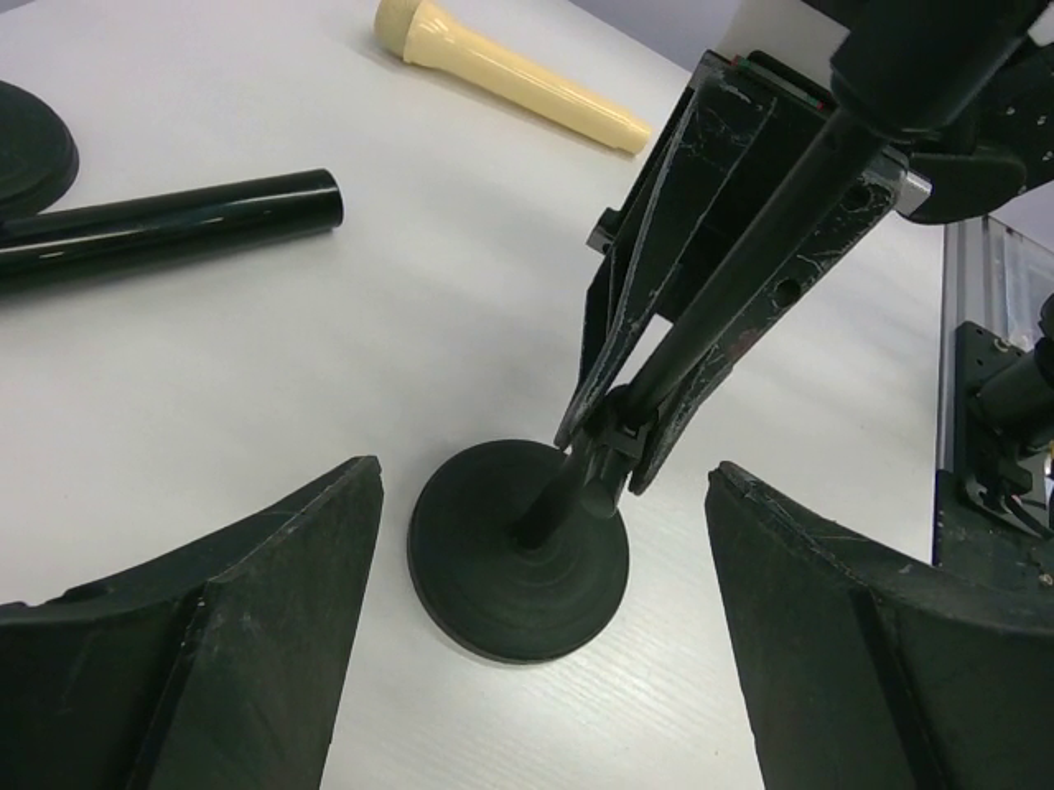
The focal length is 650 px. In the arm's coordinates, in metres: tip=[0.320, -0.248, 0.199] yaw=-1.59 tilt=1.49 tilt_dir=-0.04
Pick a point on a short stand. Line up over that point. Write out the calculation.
Short stand: at (514, 601)
Spot straight below the gripper: (435, 658)
Error right in the picture ~ 0.034 m
Error up in the picture ~ 0.026 m
Picture right, in the arm's axes = (cos(yaw), sin(yaw)) = (cos(-1.59), sin(-1.59)) = (-0.019, -1.000)
Picture up, in the arm's axes = (-sin(yaw), cos(yaw)) = (1.000, -0.019)
Move = error right * picture right + error up * picture up = 0.034 * (-0.019, -1.000) + 0.026 * (1.000, -0.019) = (0.025, -0.034) m
Target = tip + move = (0.320, -0.248) + (0.025, -0.034) = (0.345, -0.282) m
Distance to move = sqrt(0.025**2 + (-0.034)**2) = 0.042 m
Lined up before the move (within 0.02 m)? 0.042 >= 0.02, so no
